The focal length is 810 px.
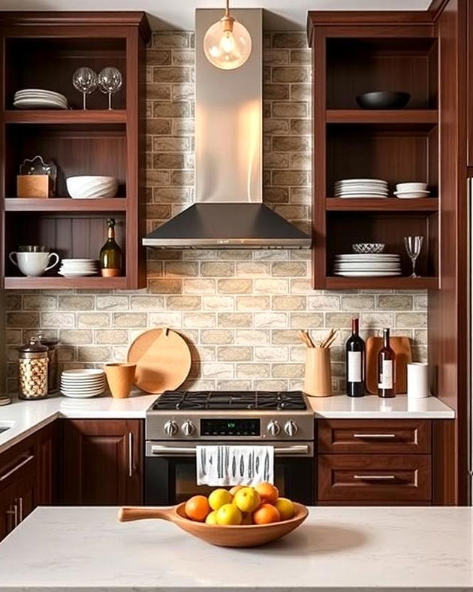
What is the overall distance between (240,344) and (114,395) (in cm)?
72

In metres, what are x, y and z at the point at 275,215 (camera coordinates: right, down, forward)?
(0.19, -0.39, 3.93)

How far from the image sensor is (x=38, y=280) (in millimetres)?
4005

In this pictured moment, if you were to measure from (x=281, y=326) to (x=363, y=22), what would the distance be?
1598 millimetres

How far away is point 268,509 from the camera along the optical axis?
180 cm

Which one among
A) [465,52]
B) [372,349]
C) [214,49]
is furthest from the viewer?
[372,349]

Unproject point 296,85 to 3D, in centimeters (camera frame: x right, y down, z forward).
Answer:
(32, -111, 427)

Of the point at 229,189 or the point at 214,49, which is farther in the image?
the point at 229,189

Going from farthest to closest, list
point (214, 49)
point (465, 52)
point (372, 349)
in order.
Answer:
point (372, 349), point (465, 52), point (214, 49)

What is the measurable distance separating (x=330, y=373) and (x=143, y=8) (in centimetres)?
205

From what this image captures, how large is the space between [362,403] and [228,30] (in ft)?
7.19

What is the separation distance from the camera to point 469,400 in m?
3.54

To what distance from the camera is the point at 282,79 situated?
4.27 m

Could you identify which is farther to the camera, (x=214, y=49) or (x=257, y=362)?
(x=257, y=362)

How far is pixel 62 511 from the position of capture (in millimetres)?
2159

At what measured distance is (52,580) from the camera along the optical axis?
161 centimetres

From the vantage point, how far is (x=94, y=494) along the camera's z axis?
3.66 metres

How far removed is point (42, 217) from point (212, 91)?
1121mm

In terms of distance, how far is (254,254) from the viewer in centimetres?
431

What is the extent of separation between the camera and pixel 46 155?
14.0 feet

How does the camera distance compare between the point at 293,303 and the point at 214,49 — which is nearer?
the point at 214,49

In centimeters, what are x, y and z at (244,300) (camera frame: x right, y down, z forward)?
(4, 3, 430)

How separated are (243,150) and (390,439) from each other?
5.13 feet
